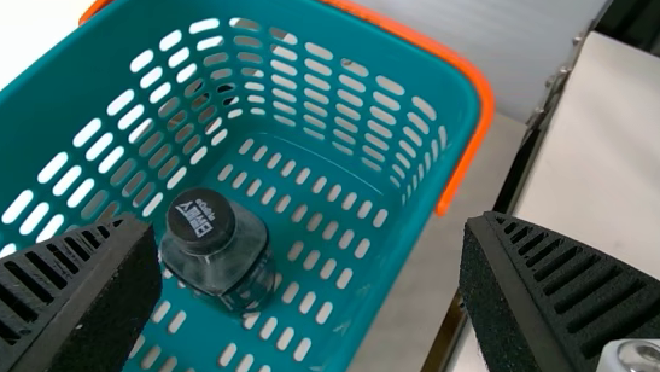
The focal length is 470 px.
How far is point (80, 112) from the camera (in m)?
0.330
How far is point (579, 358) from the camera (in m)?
0.073
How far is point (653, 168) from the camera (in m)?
0.347
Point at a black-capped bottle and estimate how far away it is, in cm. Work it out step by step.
Location: (221, 251)
Endpoints: (195, 291), (244, 208)
Span in the image = √((244 − 195)² + (291 − 208)²) = 96 px
True span ≈ 6.5 cm
Distance from the camera = focal length × true span / span in the image = 470 × 6.5 / 96 = 31.8 cm
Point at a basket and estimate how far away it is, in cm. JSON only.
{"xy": [354, 96], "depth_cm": 41.3}
